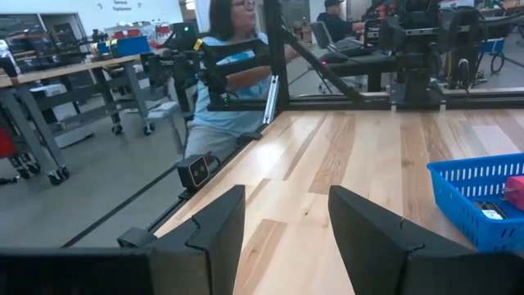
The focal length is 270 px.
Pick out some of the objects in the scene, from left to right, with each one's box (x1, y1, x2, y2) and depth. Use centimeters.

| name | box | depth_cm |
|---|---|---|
| wooden workbench | [0, 55, 140, 88] | 240.5 |
| blue plastic bin | [97, 36, 151, 57] | 312.9 |
| wooden workbench | [156, 111, 524, 295] | 32.2 |
| small black electronic device | [178, 155, 210, 190] | 45.5 |
| small black electronic device | [319, 52, 348, 64] | 111.4 |
| blue plastic basket | [427, 153, 524, 252] | 34.1 |

